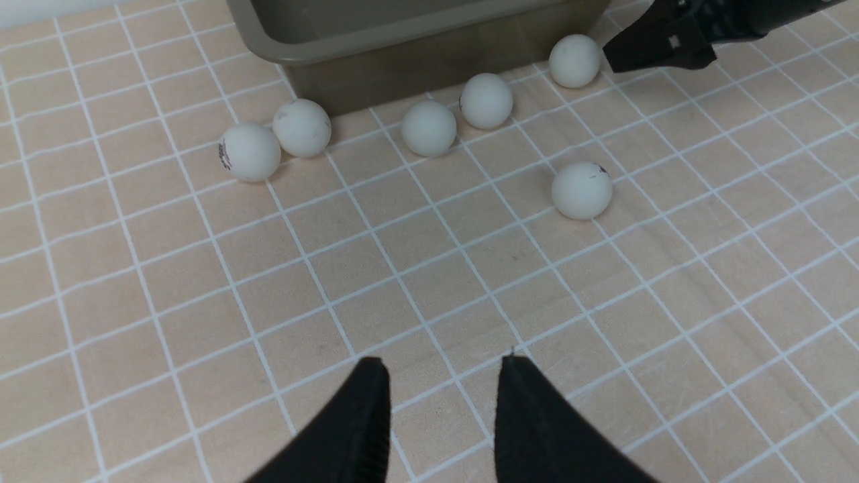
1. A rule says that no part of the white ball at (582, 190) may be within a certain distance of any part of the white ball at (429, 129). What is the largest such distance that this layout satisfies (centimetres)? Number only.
8
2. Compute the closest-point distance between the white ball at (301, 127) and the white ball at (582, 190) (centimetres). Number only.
16
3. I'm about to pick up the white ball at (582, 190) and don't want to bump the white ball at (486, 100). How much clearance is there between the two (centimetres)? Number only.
7
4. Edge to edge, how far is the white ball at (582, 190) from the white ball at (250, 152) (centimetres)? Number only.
18
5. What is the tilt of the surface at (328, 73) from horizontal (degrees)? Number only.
74
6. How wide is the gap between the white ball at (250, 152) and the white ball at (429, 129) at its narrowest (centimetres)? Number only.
8
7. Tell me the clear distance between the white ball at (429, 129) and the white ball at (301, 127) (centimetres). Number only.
5
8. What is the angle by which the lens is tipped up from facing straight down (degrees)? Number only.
32
